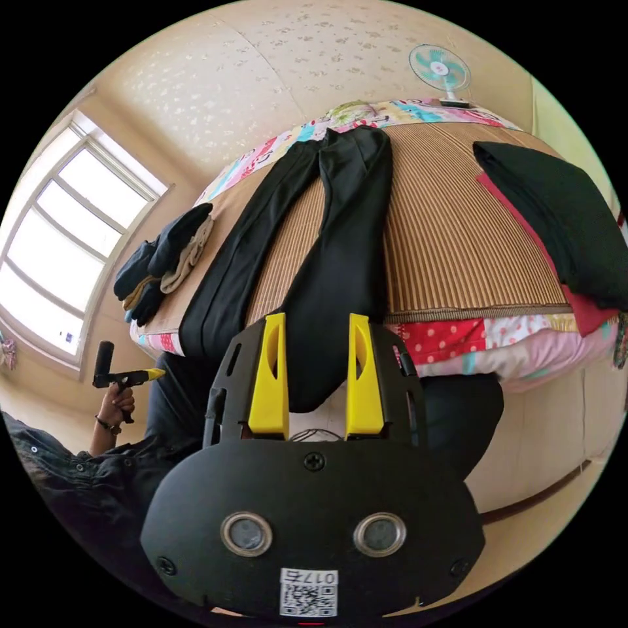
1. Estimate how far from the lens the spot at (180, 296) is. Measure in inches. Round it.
19 inches.
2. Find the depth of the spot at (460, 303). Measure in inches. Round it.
6 inches.
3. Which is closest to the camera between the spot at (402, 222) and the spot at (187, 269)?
The spot at (402, 222).
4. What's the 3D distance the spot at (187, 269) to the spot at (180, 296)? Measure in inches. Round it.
4 inches.
